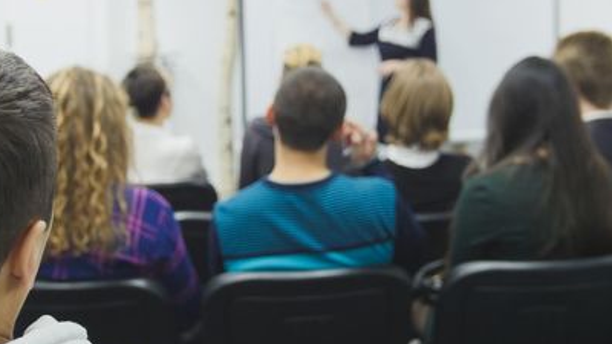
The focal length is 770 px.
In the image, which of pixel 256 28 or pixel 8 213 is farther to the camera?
pixel 256 28

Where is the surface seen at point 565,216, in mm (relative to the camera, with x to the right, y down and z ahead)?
(696, 118, 2091)

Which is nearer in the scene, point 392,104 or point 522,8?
point 392,104

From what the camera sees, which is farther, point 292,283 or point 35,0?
point 35,0

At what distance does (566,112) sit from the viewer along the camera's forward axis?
7.22 feet

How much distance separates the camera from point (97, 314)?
175 centimetres

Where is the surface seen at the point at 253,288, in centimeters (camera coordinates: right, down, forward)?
(-12, 27, 177)

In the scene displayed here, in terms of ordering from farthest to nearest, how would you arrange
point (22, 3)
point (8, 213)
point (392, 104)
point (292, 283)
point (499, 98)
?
point (22, 3), point (392, 104), point (499, 98), point (292, 283), point (8, 213)

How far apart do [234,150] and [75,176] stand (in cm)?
347

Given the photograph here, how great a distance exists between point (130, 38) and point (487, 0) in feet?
8.53

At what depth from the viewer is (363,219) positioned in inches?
79.5

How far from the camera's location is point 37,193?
0.69 metres

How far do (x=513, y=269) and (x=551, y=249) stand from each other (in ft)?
1.02

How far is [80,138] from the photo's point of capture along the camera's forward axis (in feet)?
6.40

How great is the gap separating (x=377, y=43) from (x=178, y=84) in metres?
1.40

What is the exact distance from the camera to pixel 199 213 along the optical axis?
272cm

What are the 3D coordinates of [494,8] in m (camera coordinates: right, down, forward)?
(1.40, -1.21, 5.67)

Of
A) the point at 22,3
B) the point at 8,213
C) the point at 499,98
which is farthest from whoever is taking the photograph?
the point at 22,3

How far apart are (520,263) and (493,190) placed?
0.99ft

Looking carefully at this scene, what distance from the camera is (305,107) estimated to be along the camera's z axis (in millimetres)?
2079

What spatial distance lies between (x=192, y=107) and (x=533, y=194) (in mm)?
3491

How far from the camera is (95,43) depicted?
483cm

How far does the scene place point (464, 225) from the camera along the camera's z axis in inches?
85.3
